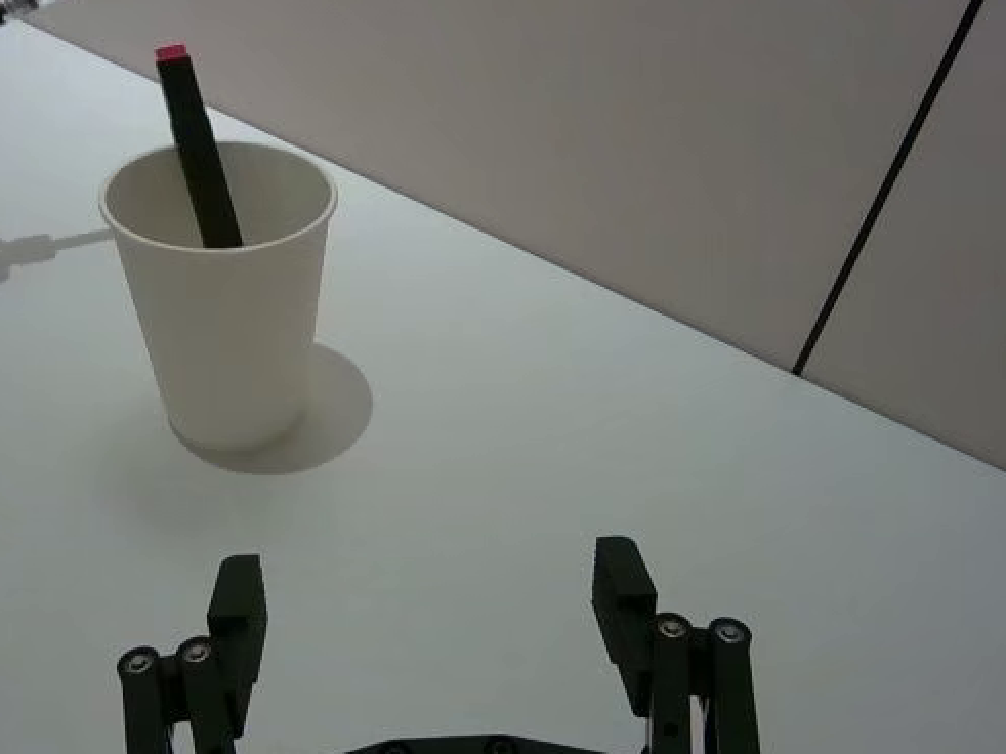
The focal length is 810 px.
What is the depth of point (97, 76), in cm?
68.8
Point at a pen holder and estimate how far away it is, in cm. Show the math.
Position in the image: (234, 318)
Endpoints: (128, 282), (316, 310)
Span in the image = √((316 − 128)² + (310 − 282)²) = 190 px
Real span ≈ 7.5 cm
Distance = focal length × real span ÷ span in the image = 810 × 7.5 ÷ 190 = 32.0 cm
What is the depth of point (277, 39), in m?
0.576
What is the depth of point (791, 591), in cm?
33.6
